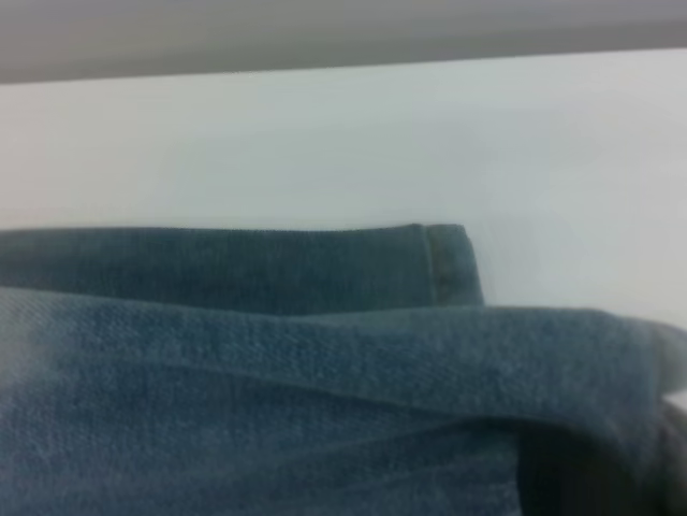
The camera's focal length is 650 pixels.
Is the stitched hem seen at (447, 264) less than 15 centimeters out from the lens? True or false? false
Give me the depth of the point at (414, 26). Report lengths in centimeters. 36.7 centimeters
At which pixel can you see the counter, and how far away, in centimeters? (429, 139), 30.3 centimeters
